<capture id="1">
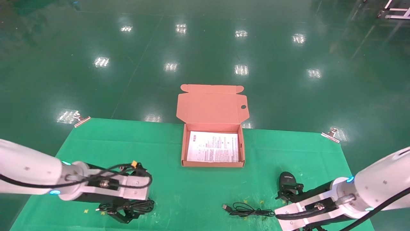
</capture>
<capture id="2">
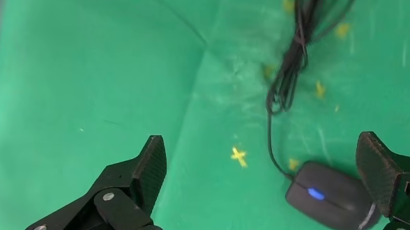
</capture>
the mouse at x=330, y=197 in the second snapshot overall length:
9 cm
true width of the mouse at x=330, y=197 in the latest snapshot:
5 cm
